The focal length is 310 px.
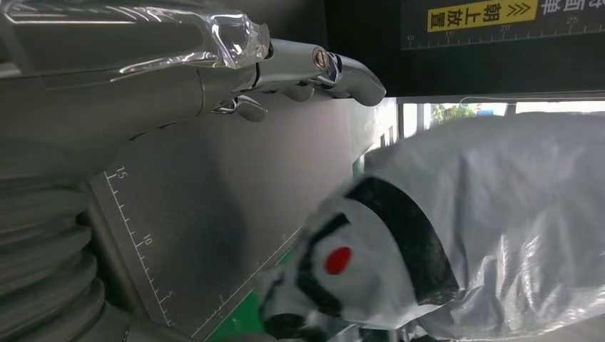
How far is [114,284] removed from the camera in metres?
0.20

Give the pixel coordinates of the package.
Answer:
(485, 214)
